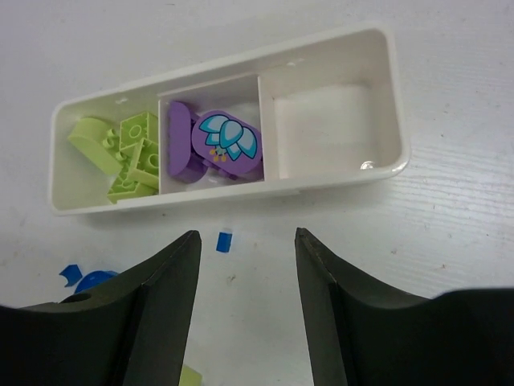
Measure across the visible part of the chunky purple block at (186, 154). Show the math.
Real size ≈ 6.0 cm
Edge pixels: (186, 182), (187, 108)
Apparent size = √((187 − 186)² + (182 − 108)²) = 74 px
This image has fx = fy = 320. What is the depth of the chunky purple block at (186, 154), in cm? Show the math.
Distance = focal length × real size / apparent size = 320 × 6.0 / 74 = 25.9 cm
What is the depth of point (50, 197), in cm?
25.8
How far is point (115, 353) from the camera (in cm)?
6.1
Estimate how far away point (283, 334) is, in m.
0.243
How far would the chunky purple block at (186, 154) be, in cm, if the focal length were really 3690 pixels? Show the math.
Distance = focal length × real size / apparent size = 3690 × 6.0 / 74 = 299.2 cm
